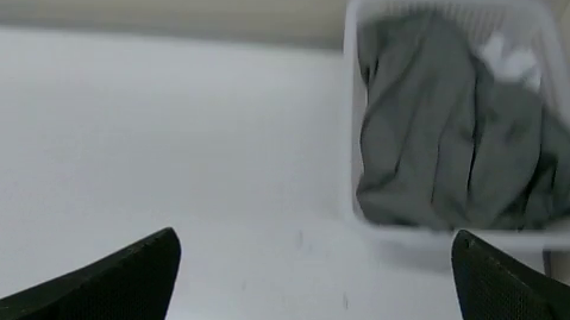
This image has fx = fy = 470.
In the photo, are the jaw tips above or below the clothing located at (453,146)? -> In the photo, the jaw tips are below the clothing located at (453,146).
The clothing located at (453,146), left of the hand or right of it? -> Confirmed: right.
